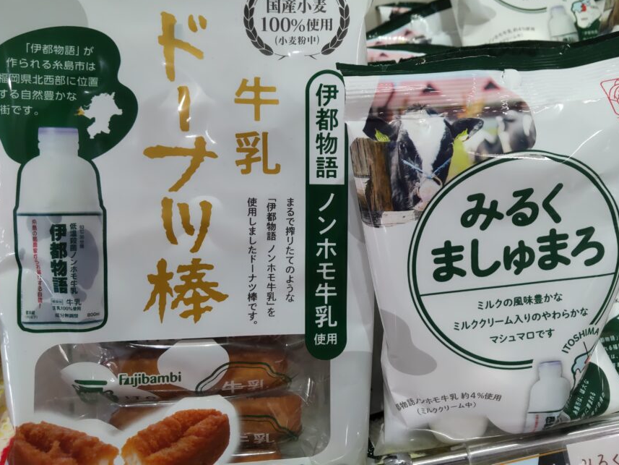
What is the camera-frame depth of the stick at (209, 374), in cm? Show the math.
Edges: (115, 375), (287, 363)
Real size parallel to the image plane ≈ 8.5 cm
Size in pixels = √((287 - 115)² + (375 - 363)²) = 172 px
Focal length ≈ 480 px
Distance from the camera = focal length × real size / size in pixels = 480 × 8.5 / 172 = 23.7 cm
